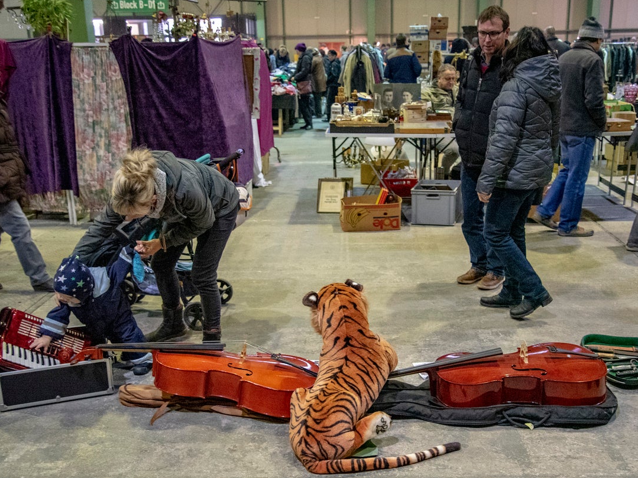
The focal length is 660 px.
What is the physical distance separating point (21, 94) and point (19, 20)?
7.74 feet

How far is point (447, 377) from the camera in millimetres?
3085

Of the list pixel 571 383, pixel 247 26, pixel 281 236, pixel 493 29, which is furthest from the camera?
pixel 247 26

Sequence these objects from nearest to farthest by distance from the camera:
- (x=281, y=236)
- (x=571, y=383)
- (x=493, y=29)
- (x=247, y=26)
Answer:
(x=571, y=383), (x=493, y=29), (x=281, y=236), (x=247, y=26)

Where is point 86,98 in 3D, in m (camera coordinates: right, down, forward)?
(-2.31, -1.40, 6.57)

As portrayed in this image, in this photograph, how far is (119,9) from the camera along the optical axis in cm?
1512

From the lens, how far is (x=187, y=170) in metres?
3.34

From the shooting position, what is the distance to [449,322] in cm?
423

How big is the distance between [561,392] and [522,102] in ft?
5.70

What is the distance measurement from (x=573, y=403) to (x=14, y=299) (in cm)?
387

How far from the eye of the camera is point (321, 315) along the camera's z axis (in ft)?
10.2

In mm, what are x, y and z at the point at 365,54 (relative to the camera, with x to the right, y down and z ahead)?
(854, -3422, 12107)

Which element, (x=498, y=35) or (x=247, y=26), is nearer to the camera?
(x=498, y=35)

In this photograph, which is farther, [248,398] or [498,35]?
[498,35]

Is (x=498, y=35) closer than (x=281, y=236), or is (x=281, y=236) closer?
(x=498, y=35)

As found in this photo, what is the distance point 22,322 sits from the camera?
134 inches

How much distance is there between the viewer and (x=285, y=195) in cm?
808

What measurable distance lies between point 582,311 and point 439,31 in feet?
19.7

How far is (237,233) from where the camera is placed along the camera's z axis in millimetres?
6469

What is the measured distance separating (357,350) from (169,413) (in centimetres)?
102

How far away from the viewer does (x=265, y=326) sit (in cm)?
427

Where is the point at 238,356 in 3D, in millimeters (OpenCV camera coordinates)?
(-406, 594, 3324)

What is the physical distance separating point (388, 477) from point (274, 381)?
0.72 meters
